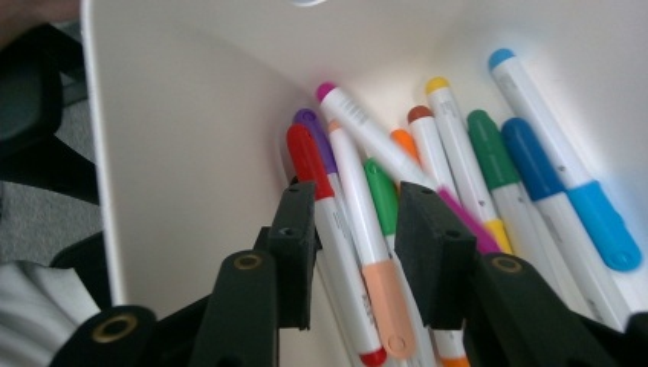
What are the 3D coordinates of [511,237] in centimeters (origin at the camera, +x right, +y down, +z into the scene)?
(9.8, 2.8, 17.2)

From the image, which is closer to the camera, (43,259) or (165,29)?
(165,29)

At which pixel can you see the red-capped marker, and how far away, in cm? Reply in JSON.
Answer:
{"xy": [311, 162], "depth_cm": 18.4}

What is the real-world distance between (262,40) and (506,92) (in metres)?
0.14

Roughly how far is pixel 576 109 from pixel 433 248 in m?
0.16

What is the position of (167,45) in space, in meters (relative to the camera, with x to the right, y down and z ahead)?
(-0.051, -0.045, 0.107)

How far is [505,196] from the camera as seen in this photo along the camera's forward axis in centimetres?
17.3

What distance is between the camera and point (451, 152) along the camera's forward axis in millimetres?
184

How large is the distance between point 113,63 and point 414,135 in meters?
0.15

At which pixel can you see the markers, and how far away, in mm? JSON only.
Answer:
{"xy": [431, 172], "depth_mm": 184}

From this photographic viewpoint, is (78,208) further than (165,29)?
Yes

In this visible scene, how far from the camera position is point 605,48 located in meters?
0.15

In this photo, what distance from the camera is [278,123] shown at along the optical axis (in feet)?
0.60

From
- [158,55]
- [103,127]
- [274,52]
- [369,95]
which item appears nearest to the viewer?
[103,127]

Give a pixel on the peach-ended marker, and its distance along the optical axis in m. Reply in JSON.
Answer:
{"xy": [367, 246], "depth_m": 0.178}

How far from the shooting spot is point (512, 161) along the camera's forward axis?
0.586 feet

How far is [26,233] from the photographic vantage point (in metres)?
1.07

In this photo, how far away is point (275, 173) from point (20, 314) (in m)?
0.31

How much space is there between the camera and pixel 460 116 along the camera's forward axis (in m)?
0.19

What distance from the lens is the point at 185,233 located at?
0.307ft
